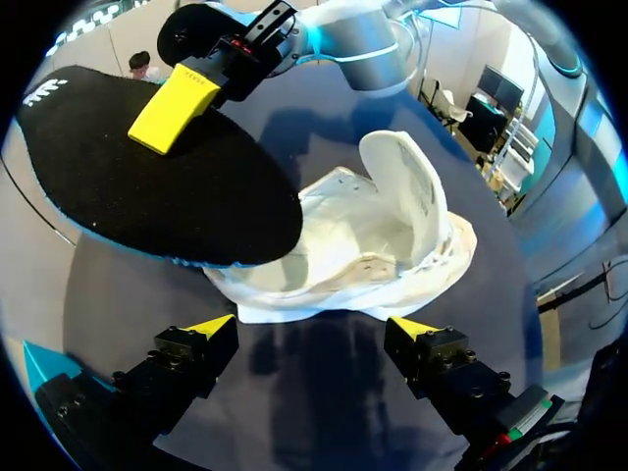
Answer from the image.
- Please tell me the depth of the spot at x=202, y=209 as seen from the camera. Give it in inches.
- About 2.7 in
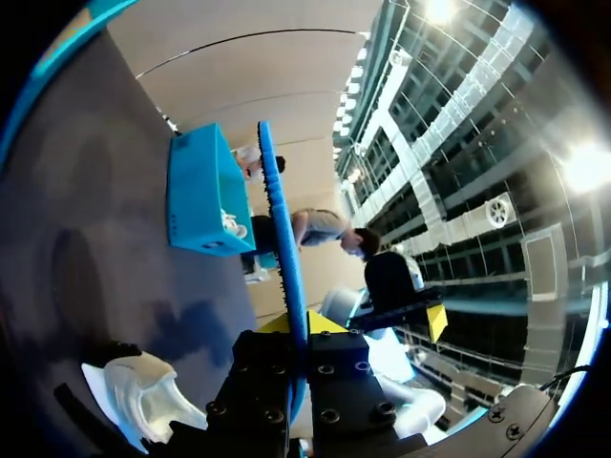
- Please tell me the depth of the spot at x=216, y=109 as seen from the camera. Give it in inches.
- About 61.0 in
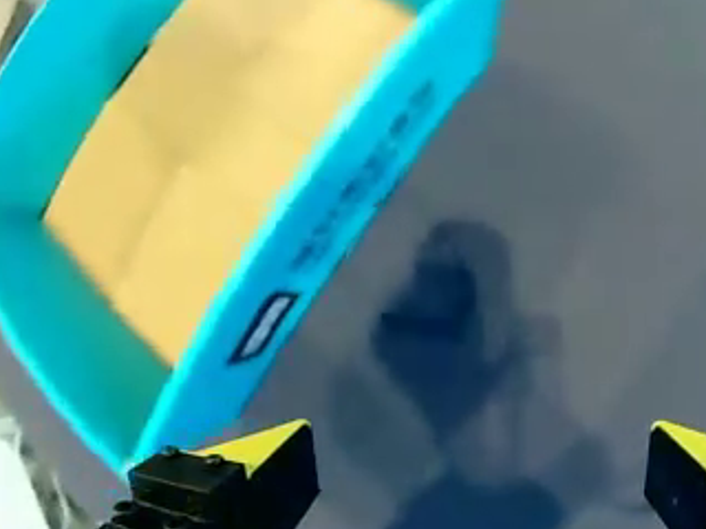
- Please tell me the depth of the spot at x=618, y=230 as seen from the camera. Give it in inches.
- About 12.2 in
